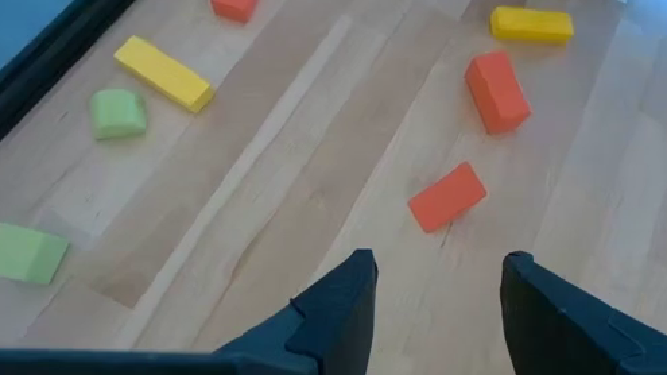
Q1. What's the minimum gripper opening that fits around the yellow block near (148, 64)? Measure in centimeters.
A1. around 2.6 cm

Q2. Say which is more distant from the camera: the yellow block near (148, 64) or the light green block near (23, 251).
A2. the yellow block

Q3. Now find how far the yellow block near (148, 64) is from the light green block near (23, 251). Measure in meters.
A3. around 0.154 m

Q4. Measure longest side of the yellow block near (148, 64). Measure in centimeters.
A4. around 7.6 cm

